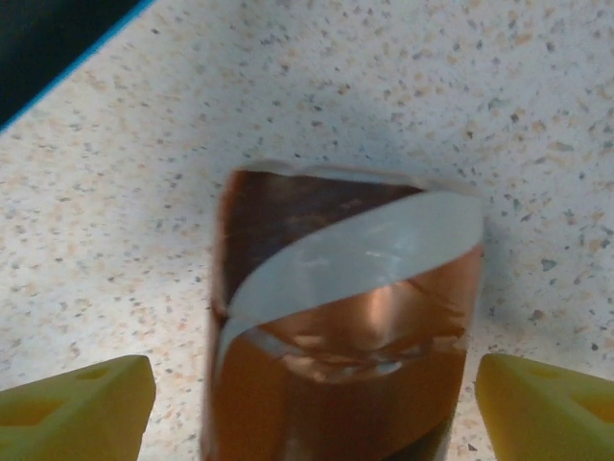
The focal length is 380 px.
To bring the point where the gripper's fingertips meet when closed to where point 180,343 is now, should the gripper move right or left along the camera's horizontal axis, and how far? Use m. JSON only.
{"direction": "left", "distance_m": 0.050}

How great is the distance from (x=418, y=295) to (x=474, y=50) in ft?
0.266

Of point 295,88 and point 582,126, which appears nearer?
point 582,126

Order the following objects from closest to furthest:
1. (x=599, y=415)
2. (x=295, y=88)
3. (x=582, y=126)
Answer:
(x=599, y=415)
(x=582, y=126)
(x=295, y=88)

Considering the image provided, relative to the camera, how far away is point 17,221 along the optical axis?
17.5 cm

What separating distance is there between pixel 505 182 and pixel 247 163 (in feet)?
0.275

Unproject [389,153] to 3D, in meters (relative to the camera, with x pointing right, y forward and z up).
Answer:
(0.026, 0.119, 0.026)

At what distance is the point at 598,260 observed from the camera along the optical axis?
9.9 centimetres

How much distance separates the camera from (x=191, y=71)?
146mm

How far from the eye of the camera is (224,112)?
0.459 feet

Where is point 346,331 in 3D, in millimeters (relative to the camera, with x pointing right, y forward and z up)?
(8, 74, -19)

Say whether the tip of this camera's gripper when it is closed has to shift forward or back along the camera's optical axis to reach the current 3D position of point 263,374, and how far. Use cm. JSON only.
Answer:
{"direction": "back", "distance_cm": 1.7}

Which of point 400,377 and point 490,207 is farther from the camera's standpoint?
point 490,207

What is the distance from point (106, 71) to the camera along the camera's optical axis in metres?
0.160

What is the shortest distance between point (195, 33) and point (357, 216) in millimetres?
115

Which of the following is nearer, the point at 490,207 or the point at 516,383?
the point at 516,383

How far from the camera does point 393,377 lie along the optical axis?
7.3 centimetres

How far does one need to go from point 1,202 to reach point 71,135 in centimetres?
5.3

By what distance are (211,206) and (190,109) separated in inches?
1.56

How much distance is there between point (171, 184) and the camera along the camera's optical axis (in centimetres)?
14.6

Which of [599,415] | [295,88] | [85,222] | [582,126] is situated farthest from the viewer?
[85,222]

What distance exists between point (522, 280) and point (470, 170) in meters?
0.035

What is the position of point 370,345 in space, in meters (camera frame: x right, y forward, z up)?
(0.012, 0.073, -0.022)

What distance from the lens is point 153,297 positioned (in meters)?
0.147

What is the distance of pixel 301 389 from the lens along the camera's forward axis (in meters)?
0.073

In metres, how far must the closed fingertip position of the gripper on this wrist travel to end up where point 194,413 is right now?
0.071

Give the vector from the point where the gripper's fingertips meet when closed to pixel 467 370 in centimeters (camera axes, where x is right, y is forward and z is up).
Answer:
(4.5, 1.6, -0.5)
